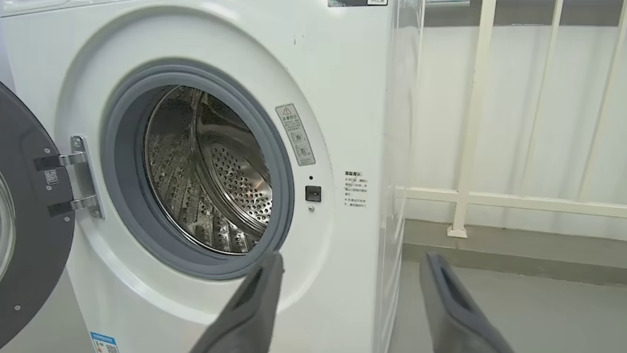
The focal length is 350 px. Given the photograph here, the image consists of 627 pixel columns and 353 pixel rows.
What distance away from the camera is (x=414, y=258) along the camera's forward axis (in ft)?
4.088

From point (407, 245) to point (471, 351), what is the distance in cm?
126.3

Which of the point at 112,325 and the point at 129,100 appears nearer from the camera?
the point at 129,100

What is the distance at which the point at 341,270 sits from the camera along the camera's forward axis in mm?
483

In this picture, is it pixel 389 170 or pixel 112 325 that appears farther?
pixel 112 325

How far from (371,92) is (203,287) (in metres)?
0.431

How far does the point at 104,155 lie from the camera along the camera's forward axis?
60.0 cm

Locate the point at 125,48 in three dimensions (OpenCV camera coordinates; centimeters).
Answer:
(-26.7, -17.9, 54.3)

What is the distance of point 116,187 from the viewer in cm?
61.1

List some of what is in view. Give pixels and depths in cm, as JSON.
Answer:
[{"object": "machine", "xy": [340, 93], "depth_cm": 43.3}, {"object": "white railing", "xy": [594, 205], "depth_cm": 116.3}]

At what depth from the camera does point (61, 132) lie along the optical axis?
60.6 cm

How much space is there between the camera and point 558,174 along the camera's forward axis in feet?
4.211

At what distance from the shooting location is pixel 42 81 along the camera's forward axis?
587 mm

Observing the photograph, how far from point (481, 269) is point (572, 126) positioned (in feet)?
2.051

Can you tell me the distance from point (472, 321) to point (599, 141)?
1.404 m

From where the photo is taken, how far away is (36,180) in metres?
0.551

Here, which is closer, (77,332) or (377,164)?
(377,164)

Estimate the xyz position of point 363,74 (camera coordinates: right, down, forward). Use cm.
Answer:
(5.8, -11.5, 42.0)
